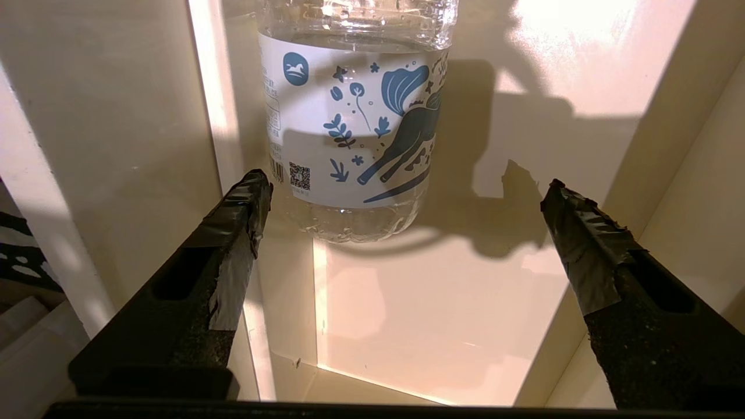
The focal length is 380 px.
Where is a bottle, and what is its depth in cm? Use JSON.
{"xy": [355, 51], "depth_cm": 11.1}
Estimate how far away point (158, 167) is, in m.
0.12
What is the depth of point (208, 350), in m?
0.08
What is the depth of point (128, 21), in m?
0.10
